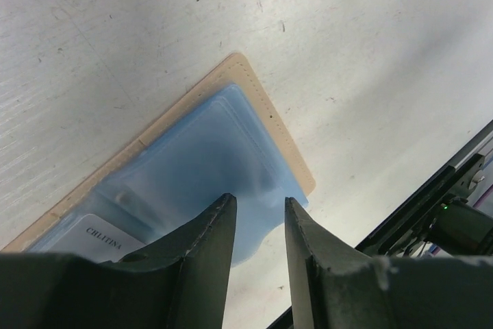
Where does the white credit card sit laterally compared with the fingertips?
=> left 71 millimeters
